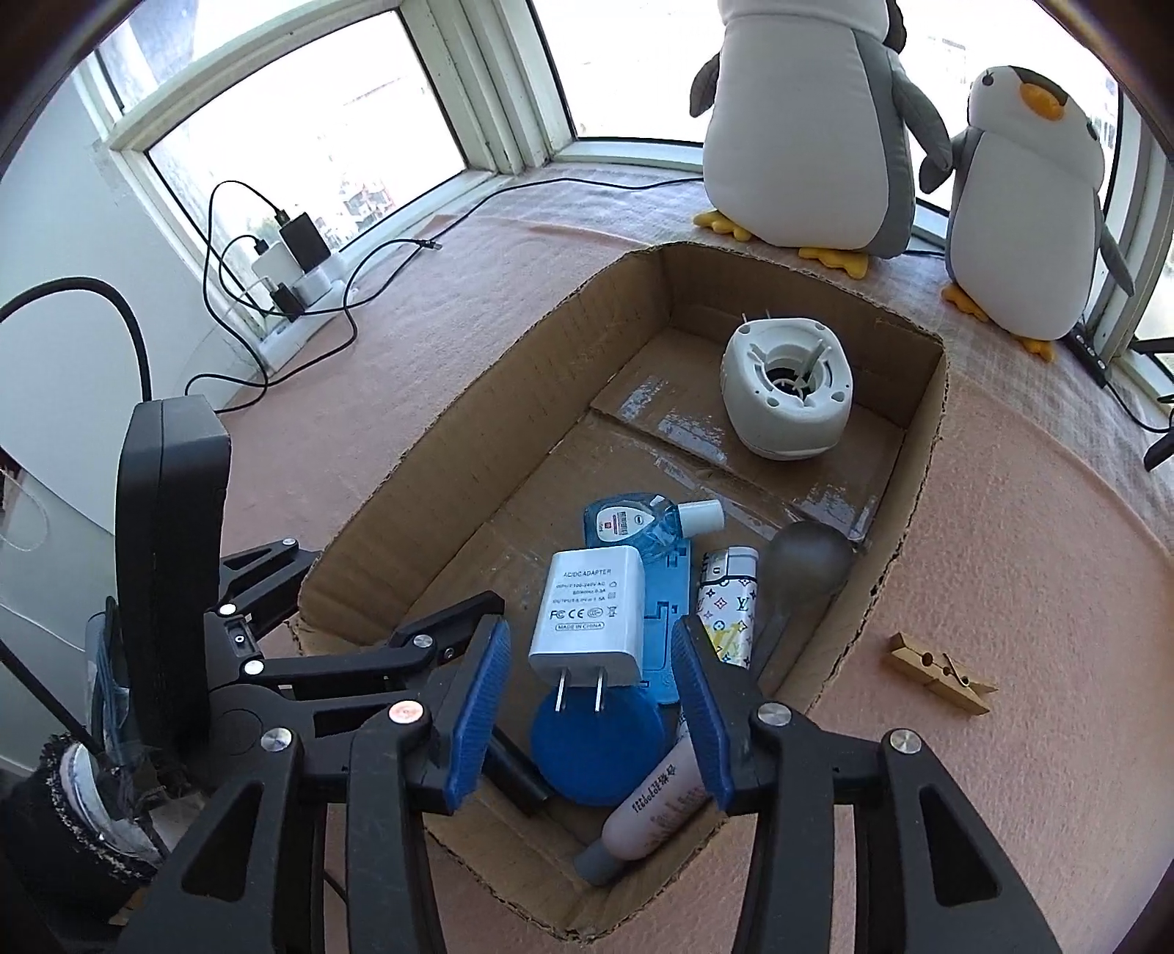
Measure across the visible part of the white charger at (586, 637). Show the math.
True size: about 5.0 cm
Opposite edges: (586, 549), (586, 686)
Size in the image = 686 - 549 = 137 px
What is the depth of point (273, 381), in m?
0.381
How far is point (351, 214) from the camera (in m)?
0.433
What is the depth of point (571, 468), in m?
0.226
